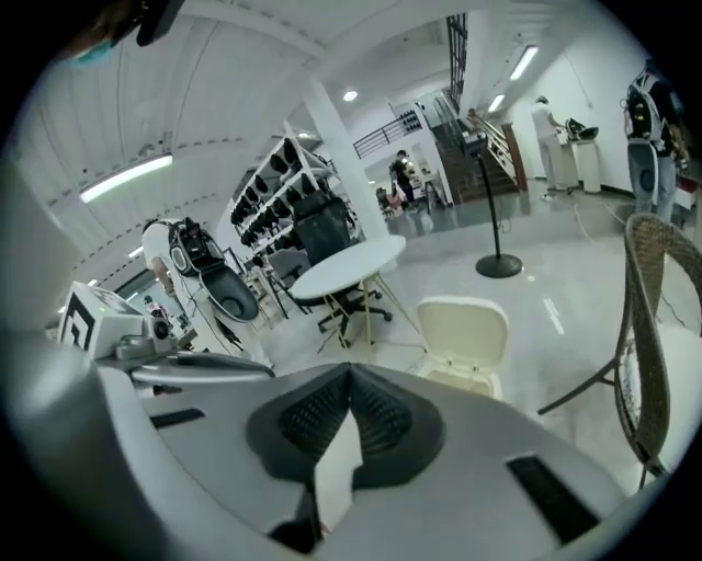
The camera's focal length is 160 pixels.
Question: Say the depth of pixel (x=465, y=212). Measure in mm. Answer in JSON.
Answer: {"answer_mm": 2083}

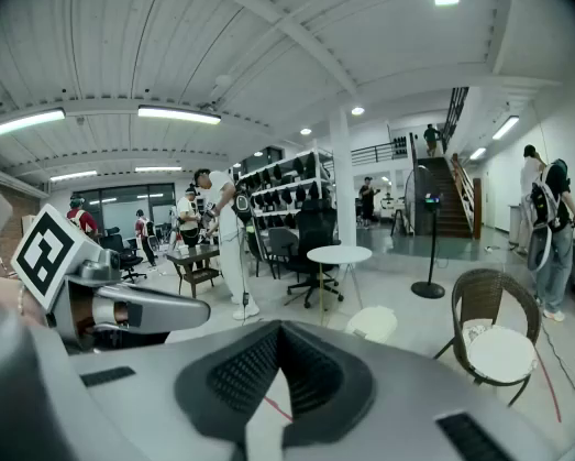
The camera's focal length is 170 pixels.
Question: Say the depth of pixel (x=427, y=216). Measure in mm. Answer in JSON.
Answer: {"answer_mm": 3273}

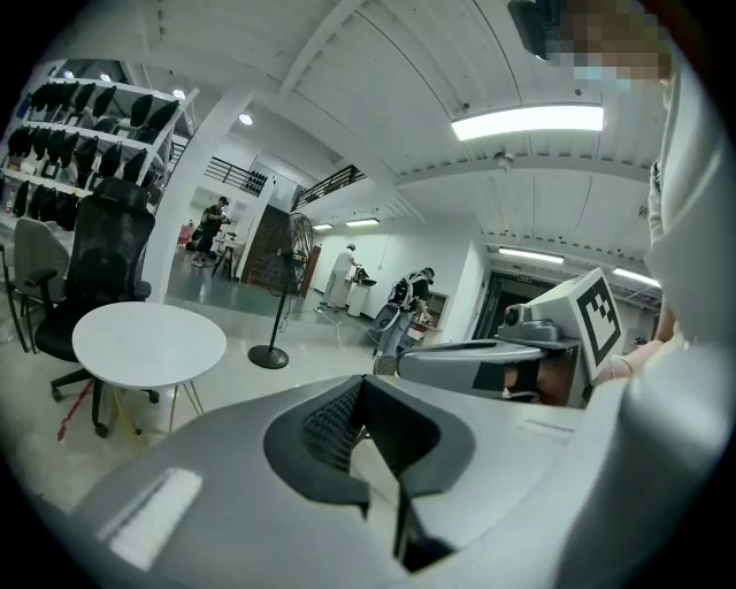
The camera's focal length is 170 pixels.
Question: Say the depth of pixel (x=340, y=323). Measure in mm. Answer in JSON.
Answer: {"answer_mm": 2915}

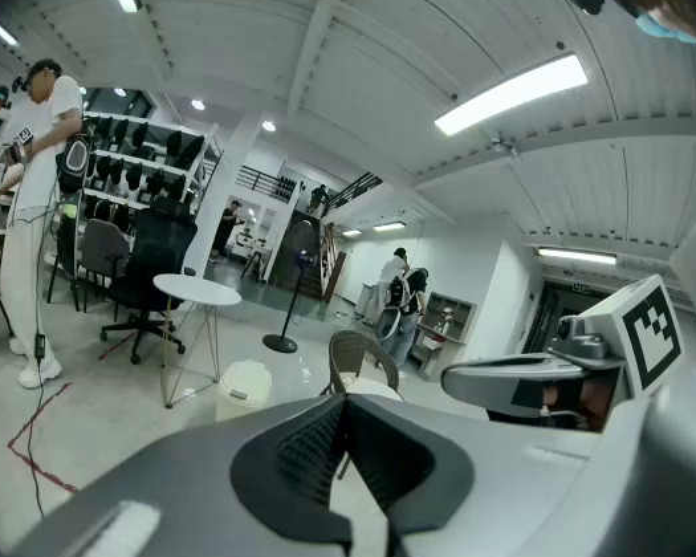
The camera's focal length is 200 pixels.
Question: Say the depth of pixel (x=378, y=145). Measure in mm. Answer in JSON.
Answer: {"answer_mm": 2593}

